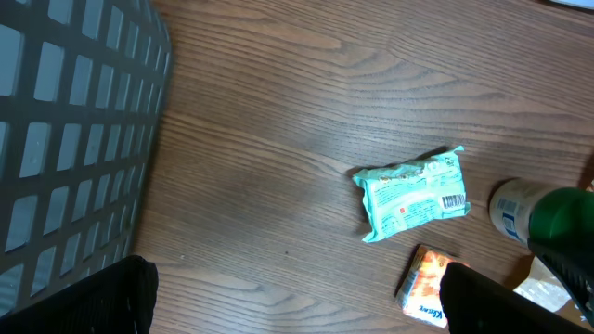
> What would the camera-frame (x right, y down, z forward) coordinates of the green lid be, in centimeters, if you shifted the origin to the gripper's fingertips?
[22.6, 0.9, 15.9]
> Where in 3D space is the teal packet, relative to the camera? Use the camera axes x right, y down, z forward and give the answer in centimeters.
[12.1, 2.6, 31.1]
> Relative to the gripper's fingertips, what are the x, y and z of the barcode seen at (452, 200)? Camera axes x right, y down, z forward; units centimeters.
[16.4, 0.1, 22.3]
